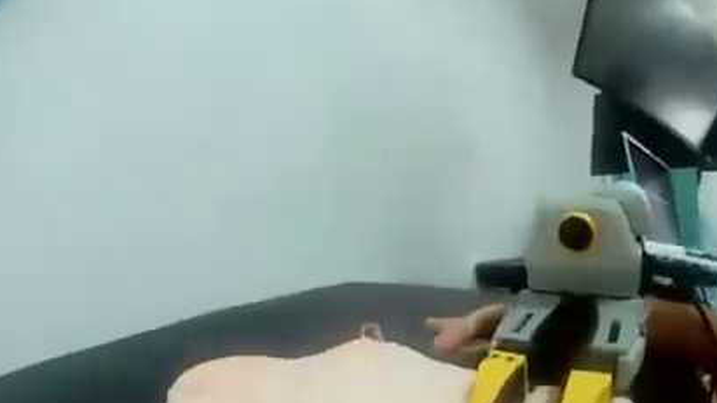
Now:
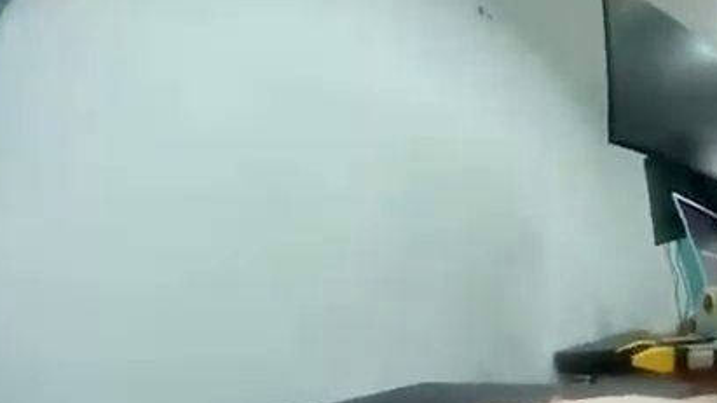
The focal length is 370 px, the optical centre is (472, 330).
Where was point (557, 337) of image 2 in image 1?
[480, 249]
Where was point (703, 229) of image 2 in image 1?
[644, 169]
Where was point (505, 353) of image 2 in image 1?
[429, 259]
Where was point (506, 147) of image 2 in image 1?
[457, 60]
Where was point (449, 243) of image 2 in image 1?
[387, 146]
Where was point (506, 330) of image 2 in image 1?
[432, 237]
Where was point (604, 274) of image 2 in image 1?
[532, 195]
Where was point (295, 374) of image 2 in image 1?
[227, 271]
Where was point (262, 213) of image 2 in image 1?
[208, 105]
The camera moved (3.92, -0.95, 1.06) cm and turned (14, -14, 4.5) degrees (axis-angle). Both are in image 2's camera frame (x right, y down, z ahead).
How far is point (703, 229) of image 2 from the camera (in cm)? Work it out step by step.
Same point in image 1: (644, 169)
Lens distortion: too large to triangulate
Depth by eye: about 65.2 cm
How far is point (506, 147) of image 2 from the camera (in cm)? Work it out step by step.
Same point in image 1: (457, 60)
Lens distortion: too large to triangulate
Depth by eye: about 119.0 cm
